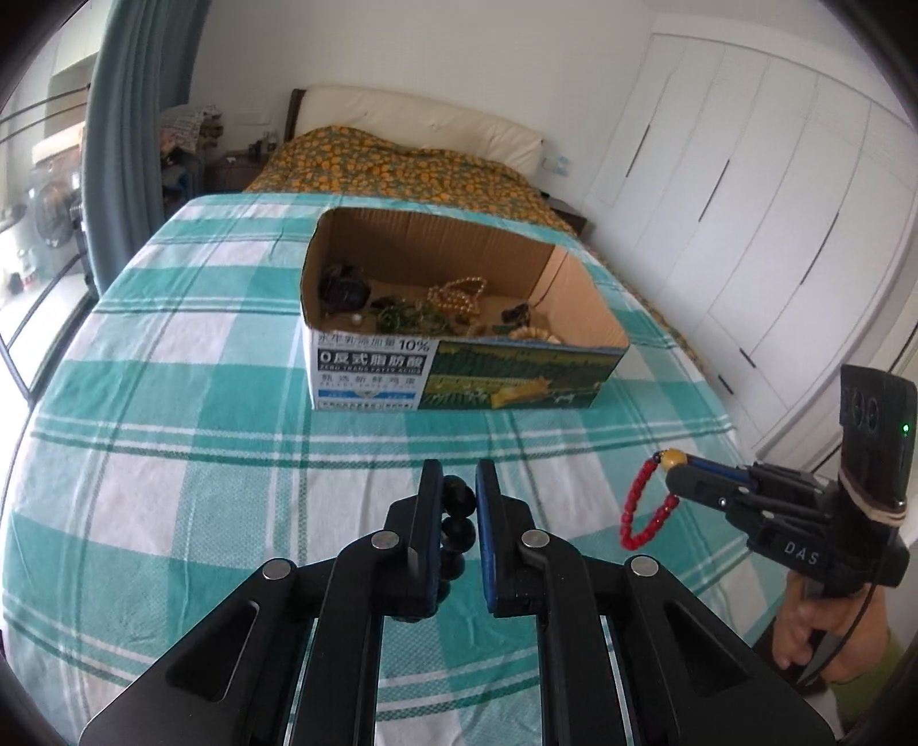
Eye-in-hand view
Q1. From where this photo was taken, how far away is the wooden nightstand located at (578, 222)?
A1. Its depth is about 243.8 cm.

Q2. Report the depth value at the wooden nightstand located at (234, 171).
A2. Roughly 164.1 cm.

